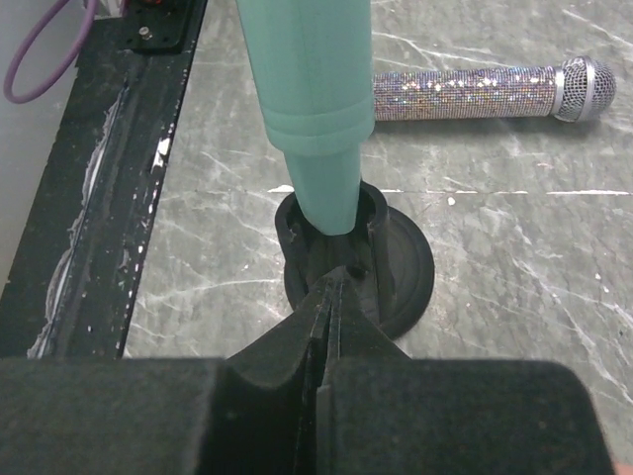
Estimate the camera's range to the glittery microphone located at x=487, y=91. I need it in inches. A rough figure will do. 13in.
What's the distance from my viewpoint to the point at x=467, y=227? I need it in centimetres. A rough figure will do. 33cm.
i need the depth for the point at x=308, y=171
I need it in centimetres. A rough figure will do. 13cm.
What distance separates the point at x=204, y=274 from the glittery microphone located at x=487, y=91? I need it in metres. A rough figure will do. 0.27m.
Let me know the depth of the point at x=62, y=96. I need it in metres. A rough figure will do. 0.45m.
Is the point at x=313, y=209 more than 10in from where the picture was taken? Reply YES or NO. NO.
